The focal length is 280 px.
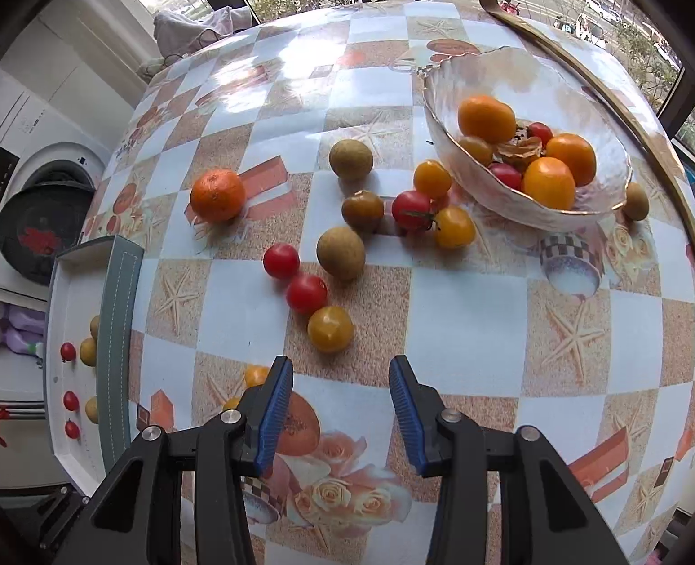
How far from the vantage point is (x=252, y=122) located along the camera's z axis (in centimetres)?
20.5

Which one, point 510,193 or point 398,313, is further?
point 398,313

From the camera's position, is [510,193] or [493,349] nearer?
[510,193]

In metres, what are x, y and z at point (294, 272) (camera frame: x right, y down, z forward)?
(-0.029, -0.006, 0.151)

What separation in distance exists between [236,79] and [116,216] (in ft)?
0.700

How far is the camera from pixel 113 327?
0.539 ft

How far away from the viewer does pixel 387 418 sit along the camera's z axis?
128 millimetres

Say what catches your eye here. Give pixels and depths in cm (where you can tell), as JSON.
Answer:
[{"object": "washing machine", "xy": [37, 226]}, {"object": "glass bowl", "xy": [585, 100]}, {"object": "yellow cherry tomato", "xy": [331, 329], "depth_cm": 12.7}]

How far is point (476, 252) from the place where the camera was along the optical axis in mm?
139

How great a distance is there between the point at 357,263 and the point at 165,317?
154mm

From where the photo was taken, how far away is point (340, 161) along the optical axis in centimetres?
14.8

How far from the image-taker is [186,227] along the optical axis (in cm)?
19.2

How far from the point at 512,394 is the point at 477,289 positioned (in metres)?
0.059

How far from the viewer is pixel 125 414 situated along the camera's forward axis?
16.2 cm

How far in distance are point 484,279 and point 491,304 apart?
0.014 metres

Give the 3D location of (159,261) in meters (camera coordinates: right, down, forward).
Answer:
(-0.157, -0.019, 0.193)

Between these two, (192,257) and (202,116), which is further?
(202,116)

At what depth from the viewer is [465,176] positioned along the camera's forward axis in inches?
4.65
